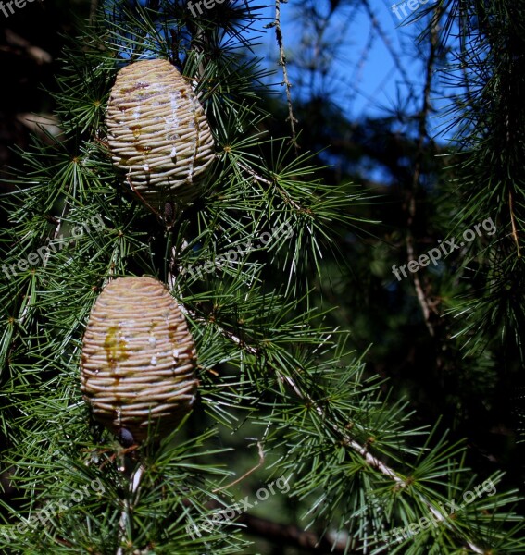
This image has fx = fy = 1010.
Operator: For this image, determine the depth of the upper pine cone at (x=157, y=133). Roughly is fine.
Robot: About 555 millimeters from the camera.
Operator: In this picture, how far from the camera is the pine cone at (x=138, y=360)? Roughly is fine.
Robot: Depth: 499 millimeters.
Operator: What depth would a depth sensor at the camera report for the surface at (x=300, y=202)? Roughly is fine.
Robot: Its depth is about 617 millimeters.
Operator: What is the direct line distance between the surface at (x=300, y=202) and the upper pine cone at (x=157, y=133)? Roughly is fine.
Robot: Around 106 millimeters.
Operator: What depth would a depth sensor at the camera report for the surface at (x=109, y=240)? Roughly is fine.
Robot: Maybe 588 millimeters.
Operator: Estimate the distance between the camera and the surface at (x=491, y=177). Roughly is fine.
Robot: 626 millimeters or so.
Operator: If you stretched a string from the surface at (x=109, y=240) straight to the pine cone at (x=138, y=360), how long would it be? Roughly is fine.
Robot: ~112 millimeters
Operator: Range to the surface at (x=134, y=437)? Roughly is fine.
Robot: 512 millimeters.
